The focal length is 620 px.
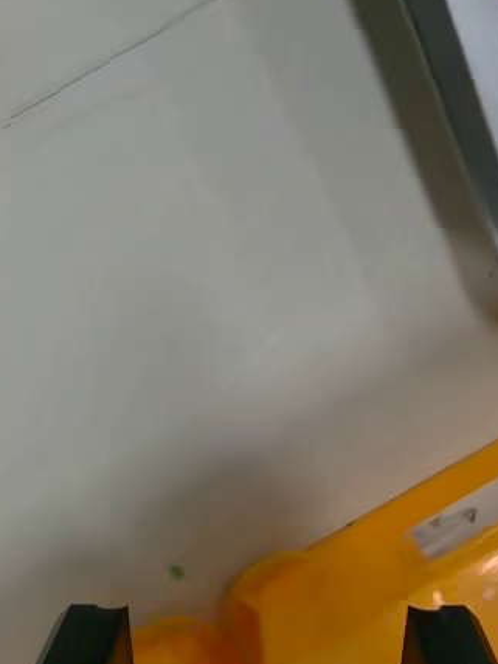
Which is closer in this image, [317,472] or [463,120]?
[463,120]

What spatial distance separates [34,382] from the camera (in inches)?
8.97

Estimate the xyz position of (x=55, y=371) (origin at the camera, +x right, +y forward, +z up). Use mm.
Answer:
(-71, 228, -15)

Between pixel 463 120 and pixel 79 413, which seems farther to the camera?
pixel 79 413

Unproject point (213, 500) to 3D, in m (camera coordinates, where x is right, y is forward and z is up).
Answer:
(-0.015, 0.265, -0.073)

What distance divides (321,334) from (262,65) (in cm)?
10.4

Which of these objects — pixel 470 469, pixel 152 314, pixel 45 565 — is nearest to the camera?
pixel 152 314

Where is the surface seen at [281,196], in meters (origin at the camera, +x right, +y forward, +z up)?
(0.012, 0.226, 0.050)

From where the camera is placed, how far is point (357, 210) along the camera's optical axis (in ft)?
0.77

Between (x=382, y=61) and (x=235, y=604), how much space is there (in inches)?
9.42

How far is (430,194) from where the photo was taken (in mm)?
235

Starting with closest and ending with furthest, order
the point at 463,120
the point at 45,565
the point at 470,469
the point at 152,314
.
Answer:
the point at 463,120, the point at 152,314, the point at 45,565, the point at 470,469

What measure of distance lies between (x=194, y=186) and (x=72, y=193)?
0.04 metres

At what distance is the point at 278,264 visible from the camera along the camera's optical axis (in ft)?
0.77

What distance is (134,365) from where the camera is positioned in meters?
0.23

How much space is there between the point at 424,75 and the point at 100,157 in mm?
119

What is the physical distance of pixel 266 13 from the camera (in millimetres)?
203

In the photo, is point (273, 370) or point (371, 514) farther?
point (371, 514)

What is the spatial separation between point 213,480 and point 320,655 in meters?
0.08

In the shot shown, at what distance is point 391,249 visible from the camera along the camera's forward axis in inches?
9.49

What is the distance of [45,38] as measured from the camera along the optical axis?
192mm

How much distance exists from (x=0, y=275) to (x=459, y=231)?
0.17 m

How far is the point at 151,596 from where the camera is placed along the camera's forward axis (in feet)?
0.92
